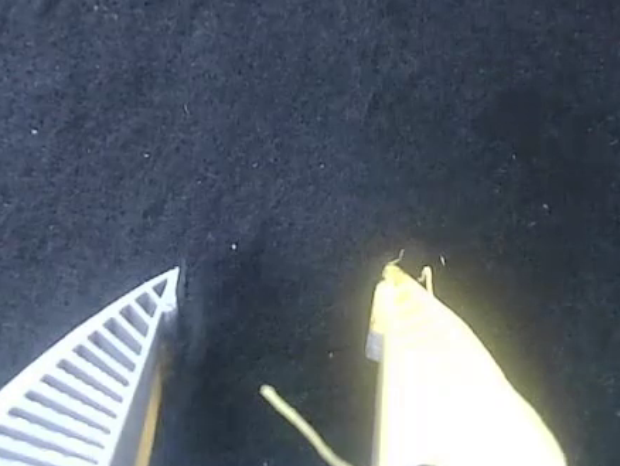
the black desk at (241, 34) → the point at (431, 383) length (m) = 0.108
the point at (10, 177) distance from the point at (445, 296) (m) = 0.112
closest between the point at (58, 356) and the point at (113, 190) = point at (58, 356)
